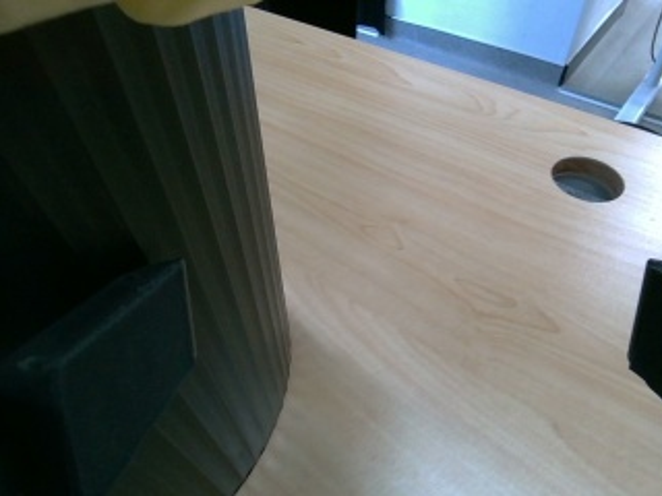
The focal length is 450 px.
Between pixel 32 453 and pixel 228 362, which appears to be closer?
pixel 32 453

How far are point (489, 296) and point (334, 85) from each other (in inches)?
9.79

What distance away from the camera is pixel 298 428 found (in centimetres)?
20.9

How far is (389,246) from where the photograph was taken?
0.899 feet

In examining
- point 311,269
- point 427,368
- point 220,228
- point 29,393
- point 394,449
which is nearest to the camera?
point 29,393

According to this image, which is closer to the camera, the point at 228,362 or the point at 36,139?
the point at 36,139

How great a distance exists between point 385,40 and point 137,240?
1.89 m

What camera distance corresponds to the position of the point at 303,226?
0.29m

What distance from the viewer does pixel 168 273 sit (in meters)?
0.08

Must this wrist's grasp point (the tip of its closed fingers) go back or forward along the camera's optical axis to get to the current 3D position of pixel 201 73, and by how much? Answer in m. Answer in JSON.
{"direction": "back", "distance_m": 0.021}

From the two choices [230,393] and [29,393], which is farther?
[230,393]

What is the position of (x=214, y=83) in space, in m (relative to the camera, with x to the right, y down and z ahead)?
(-0.024, -0.034, 0.095)

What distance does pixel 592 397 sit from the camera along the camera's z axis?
0.20m

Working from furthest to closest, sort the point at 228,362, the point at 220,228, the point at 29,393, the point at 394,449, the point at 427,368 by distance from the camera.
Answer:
the point at 427,368 > the point at 394,449 > the point at 228,362 > the point at 220,228 > the point at 29,393

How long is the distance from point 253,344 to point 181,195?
84mm

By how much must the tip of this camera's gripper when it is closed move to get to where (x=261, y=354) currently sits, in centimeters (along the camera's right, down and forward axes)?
(-4.5, 3.5, 6.4)

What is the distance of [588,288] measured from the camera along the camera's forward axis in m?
0.24

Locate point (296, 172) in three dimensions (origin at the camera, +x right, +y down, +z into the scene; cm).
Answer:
(-2.4, -5.4, 32.6)

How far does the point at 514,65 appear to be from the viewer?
5.096 feet

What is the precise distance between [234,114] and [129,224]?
0.04 m

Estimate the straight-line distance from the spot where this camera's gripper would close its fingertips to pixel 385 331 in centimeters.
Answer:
13.1

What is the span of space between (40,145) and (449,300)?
21.1cm

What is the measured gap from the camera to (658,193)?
289mm

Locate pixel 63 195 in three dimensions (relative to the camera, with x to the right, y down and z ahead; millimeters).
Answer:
(-43, -9, 77)

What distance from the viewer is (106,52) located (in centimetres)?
7.3

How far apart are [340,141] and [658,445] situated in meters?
0.27

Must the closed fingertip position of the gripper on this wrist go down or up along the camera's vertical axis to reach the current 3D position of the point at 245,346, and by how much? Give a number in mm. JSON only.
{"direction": "down", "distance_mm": 27}
